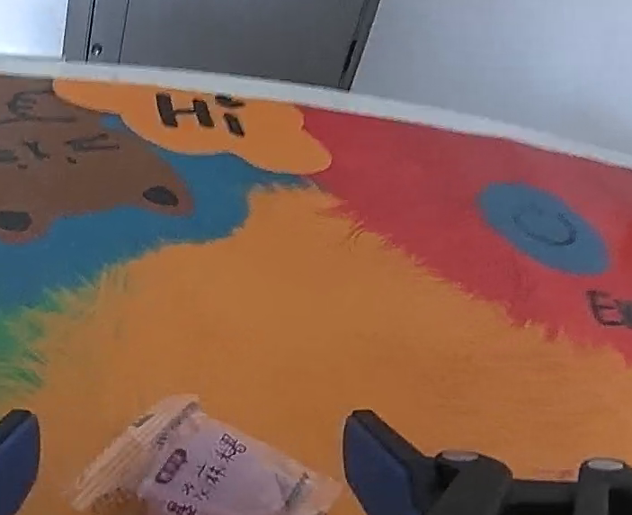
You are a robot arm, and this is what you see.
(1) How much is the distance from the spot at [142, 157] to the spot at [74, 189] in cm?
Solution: roughly 4.7 cm
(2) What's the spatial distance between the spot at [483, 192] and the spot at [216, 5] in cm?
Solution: roughly 155.7 cm
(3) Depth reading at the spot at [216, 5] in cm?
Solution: roughly 176.8 cm
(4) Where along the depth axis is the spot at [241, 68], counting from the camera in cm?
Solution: roughly 192.2 cm
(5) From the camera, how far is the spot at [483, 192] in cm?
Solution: roughly 40.9 cm
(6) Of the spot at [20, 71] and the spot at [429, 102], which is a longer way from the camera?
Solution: the spot at [429, 102]
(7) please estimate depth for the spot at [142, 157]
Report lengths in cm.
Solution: roughly 32.9 cm
